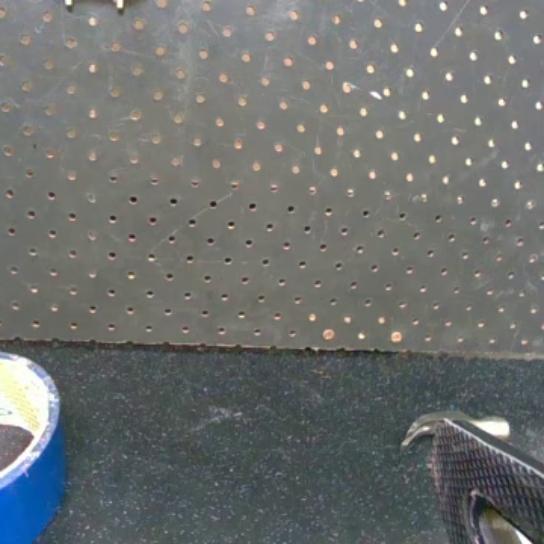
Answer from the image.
Pulling the pegboard near [355, 174] to centre it in the picture: is the trailing edge its left or right side? -> right
Suppose someone pokes the pegboard near [355, 174] so it slides left in the picture; does it go away from the centre or toward the centre of the frame? -> toward the centre
